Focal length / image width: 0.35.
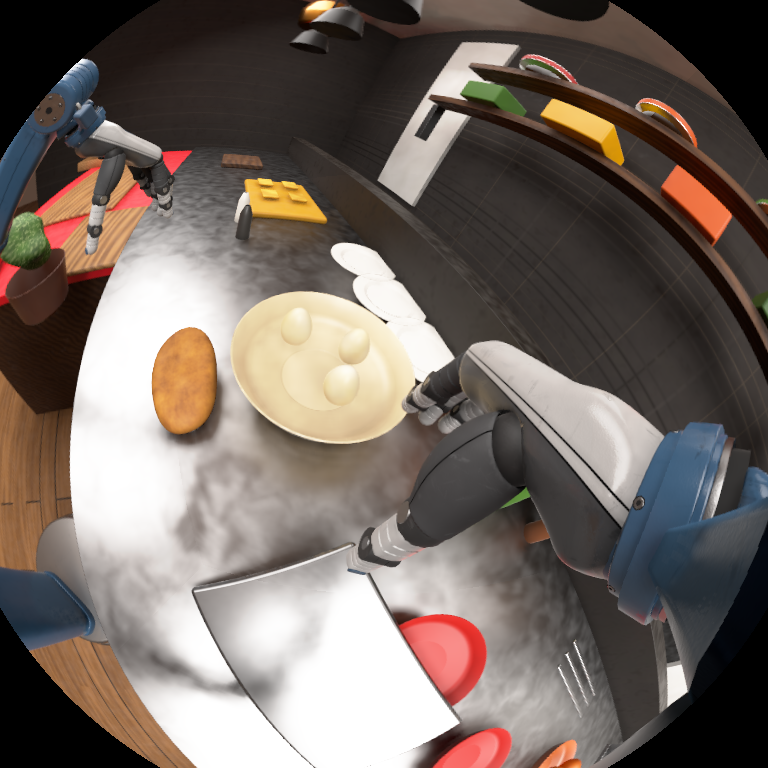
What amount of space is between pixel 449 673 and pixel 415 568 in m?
0.229

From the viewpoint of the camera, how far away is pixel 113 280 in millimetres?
413

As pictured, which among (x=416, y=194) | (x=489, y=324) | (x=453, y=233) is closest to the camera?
(x=489, y=324)

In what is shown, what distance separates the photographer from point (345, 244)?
0.940m

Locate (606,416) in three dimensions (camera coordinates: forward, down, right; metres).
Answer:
(0.062, 0.010, 0.068)

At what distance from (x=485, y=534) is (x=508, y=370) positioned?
534mm

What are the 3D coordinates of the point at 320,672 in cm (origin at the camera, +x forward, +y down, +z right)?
(20.2, 39.0, -8.6)

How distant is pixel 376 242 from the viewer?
1000mm

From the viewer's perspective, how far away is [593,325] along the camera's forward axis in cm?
115.7

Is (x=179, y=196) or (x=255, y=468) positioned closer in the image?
(x=255, y=468)

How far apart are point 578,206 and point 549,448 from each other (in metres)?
1.801

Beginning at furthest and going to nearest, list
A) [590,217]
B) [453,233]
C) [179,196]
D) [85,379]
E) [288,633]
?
[453,233], [590,217], [179,196], [85,379], [288,633]

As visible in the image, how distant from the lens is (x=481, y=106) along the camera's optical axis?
2.855ft

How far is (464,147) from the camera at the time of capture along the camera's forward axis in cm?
149.8

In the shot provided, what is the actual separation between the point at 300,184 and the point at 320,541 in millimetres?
1850

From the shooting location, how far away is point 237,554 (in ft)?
0.970

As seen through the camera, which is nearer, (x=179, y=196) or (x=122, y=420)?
(x=122, y=420)

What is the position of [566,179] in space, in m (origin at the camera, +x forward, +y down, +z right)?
(1.022, -1.250, 1.116)

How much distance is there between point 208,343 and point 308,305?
0.243 metres

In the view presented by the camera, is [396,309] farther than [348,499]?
Yes

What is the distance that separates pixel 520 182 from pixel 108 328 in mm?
2160

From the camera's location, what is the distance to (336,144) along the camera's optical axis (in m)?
2.851

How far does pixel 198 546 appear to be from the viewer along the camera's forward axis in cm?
27.3
